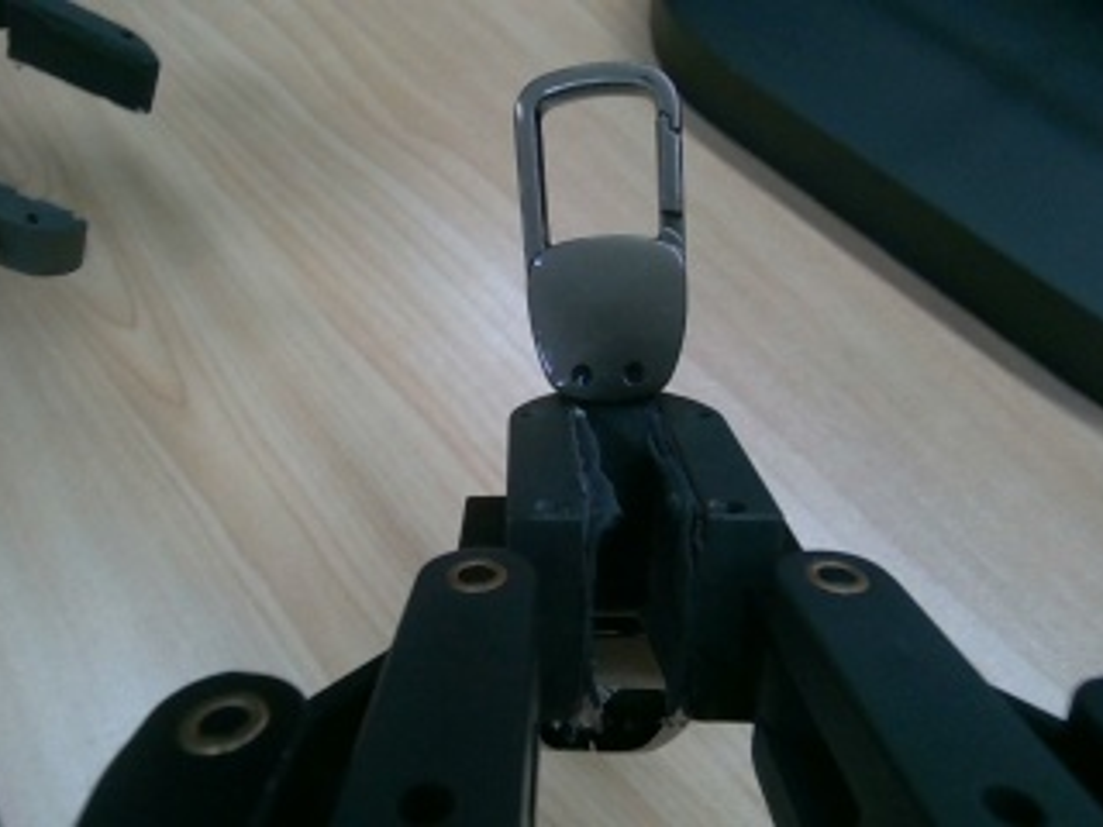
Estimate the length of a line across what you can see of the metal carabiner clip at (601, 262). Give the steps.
Actual span ≈ 3.6 cm
Edges: (596, 67), (606, 401)
Span in the image = sqrt((606 - 596)^2 + (401 - 67)^2) = 334 px
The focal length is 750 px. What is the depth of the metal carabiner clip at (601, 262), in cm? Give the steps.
Distance = focal length * actual span / span in the image = 750 * 3.6 / 334 = 8.1 cm
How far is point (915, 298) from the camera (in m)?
0.23
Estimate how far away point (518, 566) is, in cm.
6.8
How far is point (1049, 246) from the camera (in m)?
0.24
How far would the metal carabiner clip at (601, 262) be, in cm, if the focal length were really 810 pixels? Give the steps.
Distance = focal length * actual span / span in the image = 810 * 3.6 / 334 = 8.7 cm
